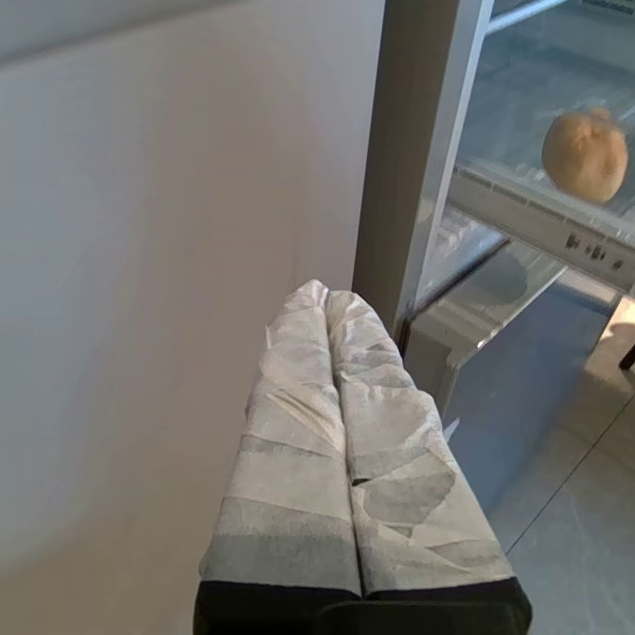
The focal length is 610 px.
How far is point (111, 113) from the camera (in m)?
0.258
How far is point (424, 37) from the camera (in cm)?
38.4
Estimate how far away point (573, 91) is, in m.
0.720
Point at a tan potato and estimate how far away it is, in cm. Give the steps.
Pixel: (584, 152)
Edge pixels: (546, 138), (627, 165)
Size in the image = √((627 - 546)² + (165 - 138)²) = 85 px
Actual size ≈ 7.5 cm
Distance from the camera = focal length × actual size / size in the image = 610 × 7.5 / 85 = 53.8 cm
